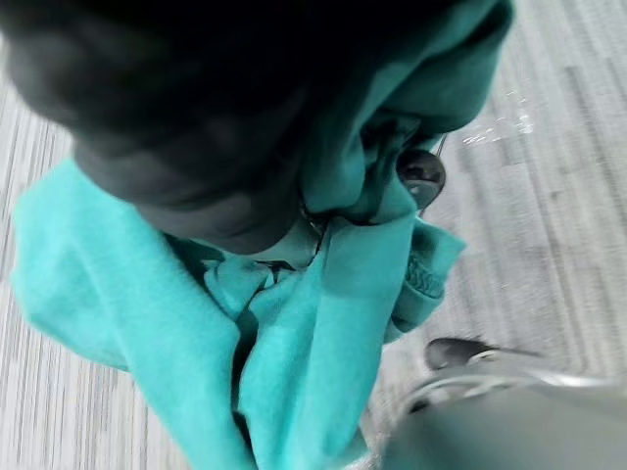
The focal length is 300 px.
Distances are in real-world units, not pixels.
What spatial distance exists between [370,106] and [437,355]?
56.7 cm

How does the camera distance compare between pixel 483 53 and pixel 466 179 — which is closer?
pixel 483 53

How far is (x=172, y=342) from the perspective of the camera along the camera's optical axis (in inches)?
3.46

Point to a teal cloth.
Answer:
(293, 343)

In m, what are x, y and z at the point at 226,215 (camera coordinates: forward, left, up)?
(0.069, 0.018, 0.007)

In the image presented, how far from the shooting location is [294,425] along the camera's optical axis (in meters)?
0.084

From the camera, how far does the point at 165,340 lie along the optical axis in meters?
0.088

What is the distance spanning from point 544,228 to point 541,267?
7.6 centimetres

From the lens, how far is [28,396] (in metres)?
0.750

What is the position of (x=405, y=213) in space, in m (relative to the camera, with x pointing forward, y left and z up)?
(0.081, -0.027, 0.009)

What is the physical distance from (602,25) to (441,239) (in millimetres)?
914

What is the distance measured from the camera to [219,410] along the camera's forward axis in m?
0.088

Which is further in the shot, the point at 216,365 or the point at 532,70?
the point at 532,70

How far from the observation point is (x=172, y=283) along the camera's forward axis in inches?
3.46

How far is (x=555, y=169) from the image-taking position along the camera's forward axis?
57.7 centimetres

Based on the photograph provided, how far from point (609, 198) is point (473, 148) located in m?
0.258

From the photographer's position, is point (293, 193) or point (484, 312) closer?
point (293, 193)

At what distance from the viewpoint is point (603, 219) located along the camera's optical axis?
0.539 metres
